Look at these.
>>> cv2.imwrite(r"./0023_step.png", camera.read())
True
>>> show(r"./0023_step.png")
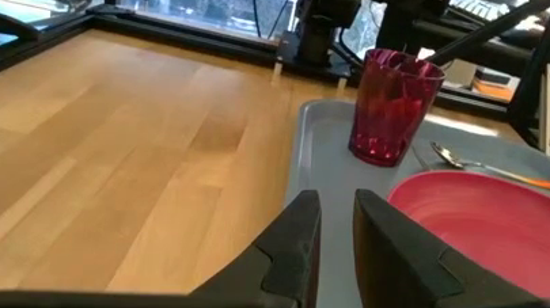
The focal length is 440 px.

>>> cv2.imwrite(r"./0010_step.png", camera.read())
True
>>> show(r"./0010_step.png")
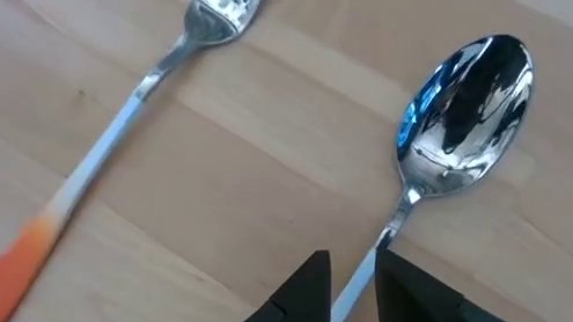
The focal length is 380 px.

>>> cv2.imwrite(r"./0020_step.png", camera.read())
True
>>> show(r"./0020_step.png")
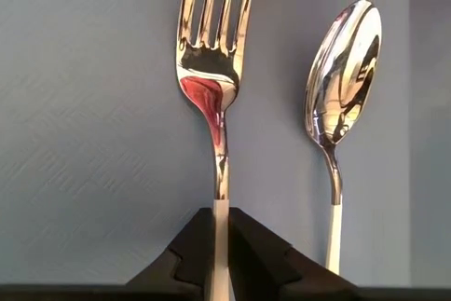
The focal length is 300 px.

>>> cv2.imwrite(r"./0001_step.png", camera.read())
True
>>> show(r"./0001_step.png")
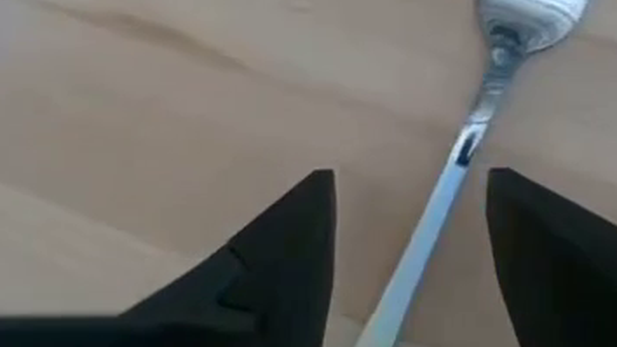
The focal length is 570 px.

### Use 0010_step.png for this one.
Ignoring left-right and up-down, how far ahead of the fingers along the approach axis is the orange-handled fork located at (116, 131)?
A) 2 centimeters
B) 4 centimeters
B

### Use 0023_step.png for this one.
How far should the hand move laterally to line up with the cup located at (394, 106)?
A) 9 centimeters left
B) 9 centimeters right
B

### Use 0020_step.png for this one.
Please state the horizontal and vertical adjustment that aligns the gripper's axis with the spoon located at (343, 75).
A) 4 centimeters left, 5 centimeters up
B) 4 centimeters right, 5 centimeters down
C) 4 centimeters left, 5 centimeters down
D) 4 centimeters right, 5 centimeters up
D

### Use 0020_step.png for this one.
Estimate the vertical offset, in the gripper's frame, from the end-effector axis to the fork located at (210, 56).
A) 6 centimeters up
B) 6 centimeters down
A

